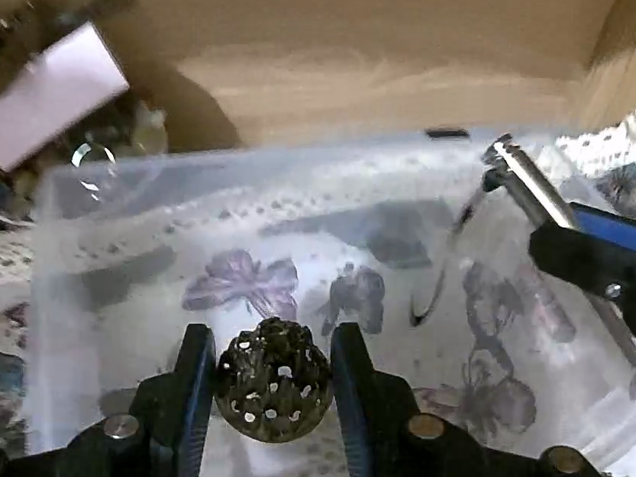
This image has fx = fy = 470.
Q: How far does the camera sit from the small bronze openwork ball? Roughly is fine.
A: about 107 millimetres
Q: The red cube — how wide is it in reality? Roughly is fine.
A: I can't tell, because I don't see any red cube.
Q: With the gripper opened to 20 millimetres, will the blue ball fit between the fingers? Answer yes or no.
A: I can't tell, because I don't see any blue ball.
